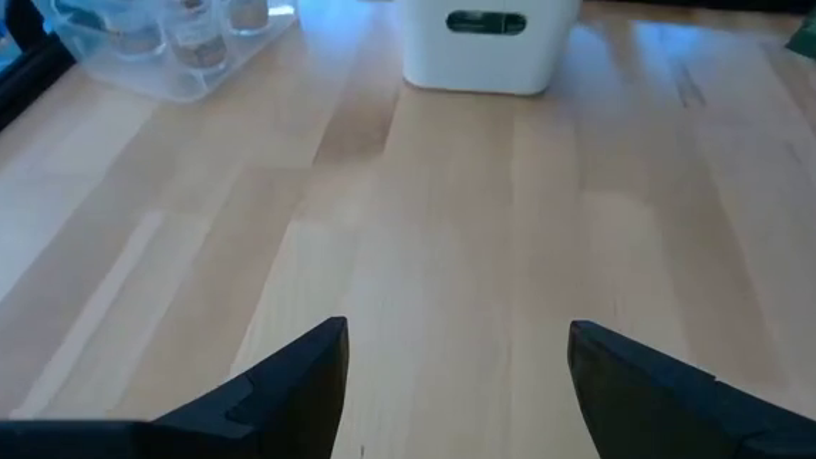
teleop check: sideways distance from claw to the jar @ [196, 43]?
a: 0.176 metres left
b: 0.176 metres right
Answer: a
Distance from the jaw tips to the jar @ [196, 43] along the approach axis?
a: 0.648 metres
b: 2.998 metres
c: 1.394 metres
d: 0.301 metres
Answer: d
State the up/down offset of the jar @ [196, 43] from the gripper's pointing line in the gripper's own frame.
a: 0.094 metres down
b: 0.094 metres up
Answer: b
